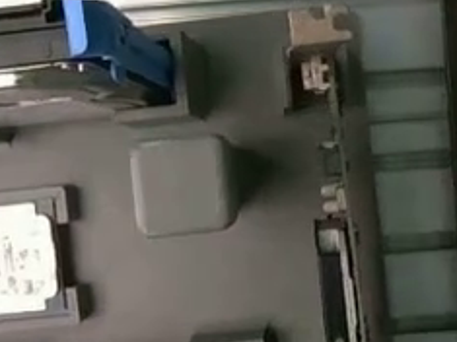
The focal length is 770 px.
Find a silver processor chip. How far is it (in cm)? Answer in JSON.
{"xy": [8, 257], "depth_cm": 34.8}
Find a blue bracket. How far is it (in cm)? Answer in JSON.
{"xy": [104, 34], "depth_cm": 21.3}
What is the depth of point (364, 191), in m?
0.368
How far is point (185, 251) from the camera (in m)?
0.361
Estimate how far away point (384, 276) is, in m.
0.369
